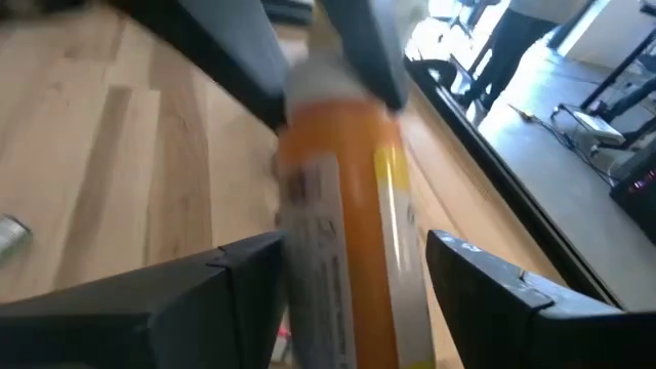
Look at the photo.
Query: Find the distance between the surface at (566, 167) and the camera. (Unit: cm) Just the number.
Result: 238.5
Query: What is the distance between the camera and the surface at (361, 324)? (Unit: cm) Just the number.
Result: 6.6
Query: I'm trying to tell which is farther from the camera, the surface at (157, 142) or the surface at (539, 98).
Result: surface at (539, 98)
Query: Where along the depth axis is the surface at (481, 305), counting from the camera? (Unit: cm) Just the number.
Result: 7.4
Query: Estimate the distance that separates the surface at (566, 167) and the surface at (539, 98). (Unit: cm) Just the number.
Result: 103.5
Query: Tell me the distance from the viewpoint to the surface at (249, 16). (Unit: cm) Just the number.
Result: 9.7
